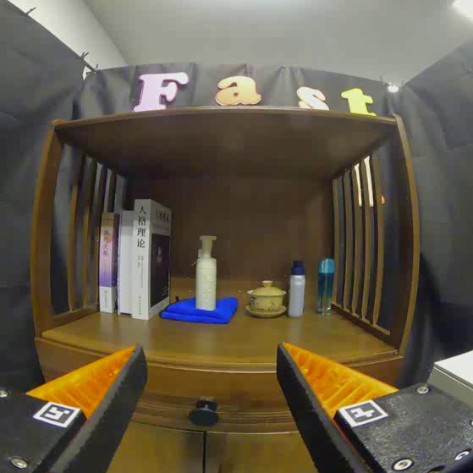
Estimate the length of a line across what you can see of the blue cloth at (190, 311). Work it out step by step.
Actual span ≈ 15.8 cm
Edges: (161, 313), (236, 310)
Span in the image = √((236 − 161)² + (313 − 310)²) = 75 px
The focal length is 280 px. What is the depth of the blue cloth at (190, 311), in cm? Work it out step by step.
Distance from the camera = focal length × actual span ÷ span in the image = 280 × 15.8 ÷ 75 = 59.0 cm
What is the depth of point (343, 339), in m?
0.391
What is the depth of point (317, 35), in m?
1.290
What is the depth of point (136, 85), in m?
1.225
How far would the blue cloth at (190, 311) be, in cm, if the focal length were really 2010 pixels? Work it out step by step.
Distance from the camera = focal length × actual span ÷ span in the image = 2010 × 15.8 ÷ 75 = 423.4 cm
